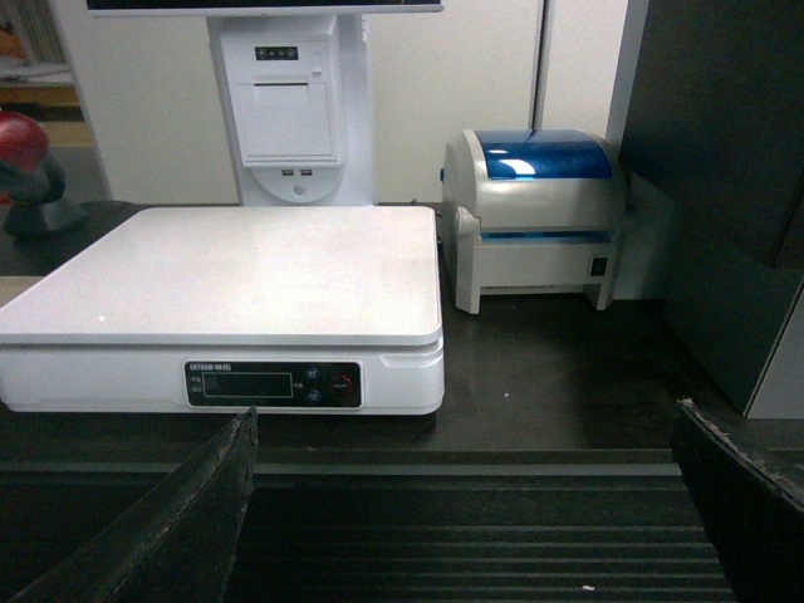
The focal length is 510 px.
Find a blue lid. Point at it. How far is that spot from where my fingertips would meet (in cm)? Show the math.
Where the fingertips would meet: at (458, 427), depth ≈ 10.1 cm
Blue lid: at (575, 162), depth ≈ 50.0 cm
Ahead = object depth - fingertip depth = 50.0 - 10.1 = 39.9 cm
Right of the fingertips ≈ 15.1 cm
Down from the fingertips ≈ -17.0 cm
Distance = sqrt(ahead^2 + right^2 + down^2) = sqrt(39.9^2 + 15.1^2 + (-17.0)^2) = 45.9 cm
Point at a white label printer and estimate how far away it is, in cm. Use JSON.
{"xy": [534, 197], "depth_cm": 49.6}
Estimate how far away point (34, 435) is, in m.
0.401
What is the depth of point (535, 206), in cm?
49.9
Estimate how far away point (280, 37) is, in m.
0.551
